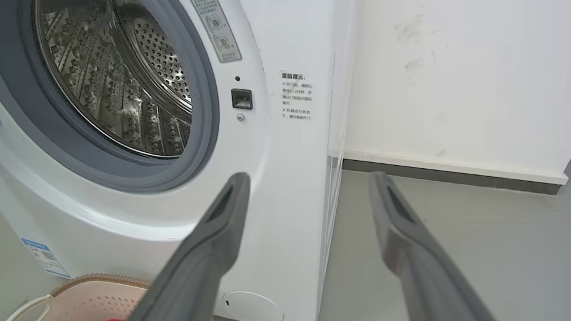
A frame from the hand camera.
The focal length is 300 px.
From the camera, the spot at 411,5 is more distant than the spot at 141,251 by 21.2cm.
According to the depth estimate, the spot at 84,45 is 67.0cm from the camera.
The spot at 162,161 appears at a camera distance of 51.2cm.
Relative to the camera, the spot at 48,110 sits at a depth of 48.5cm.
